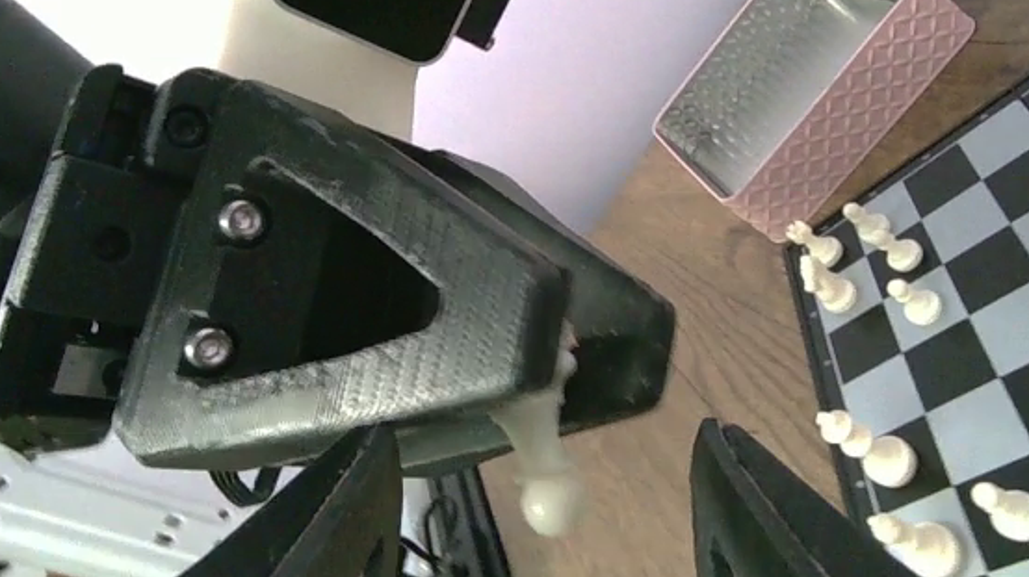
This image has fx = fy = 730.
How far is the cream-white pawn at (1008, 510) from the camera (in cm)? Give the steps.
Actual span ~ 1.5 cm
Endpoints: (998, 531), (1019, 489)
Span in pixels = sqrt((1019 - 998)**2 + (531 - 489)**2) = 47 px
Depth = focal length * actual span / span in pixels = 730 * 1.5 / 47 = 23.3 cm
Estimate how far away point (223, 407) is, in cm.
10.7
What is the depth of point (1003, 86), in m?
0.370
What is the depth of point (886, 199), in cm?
37.2
